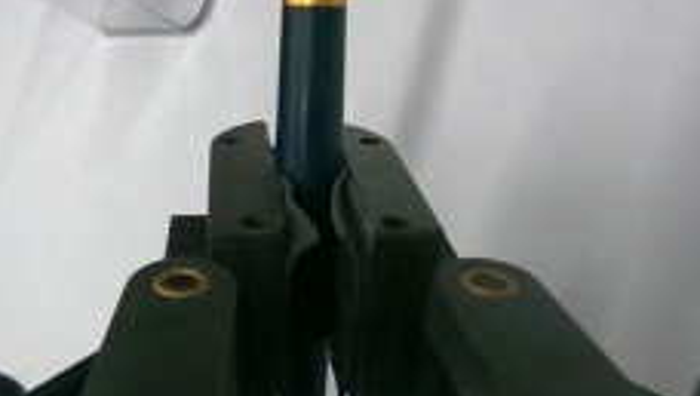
Is it point (474, 179) or point (333, 112) that's closer to the camera?
point (333, 112)

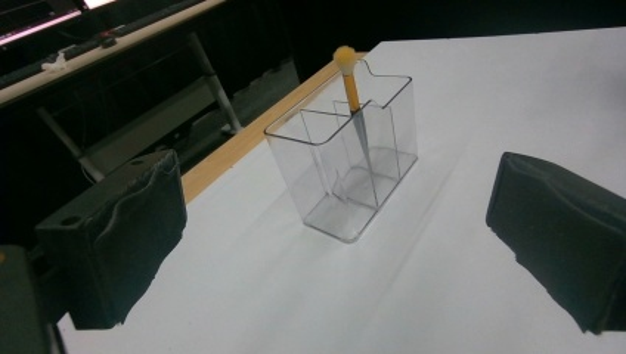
Is it the holder at (347, 214) or the brush at (352, 99) that's closer to the camera?
the brush

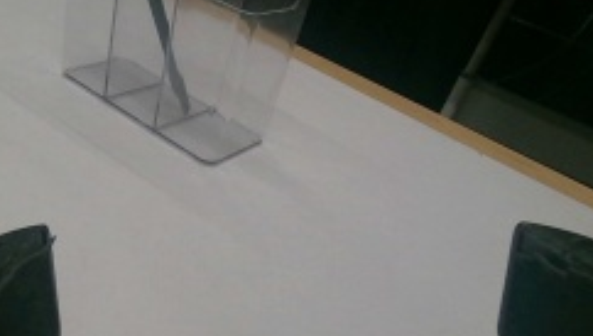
Is it point (287, 99) or point (192, 290) that's closer to the camera?
point (192, 290)

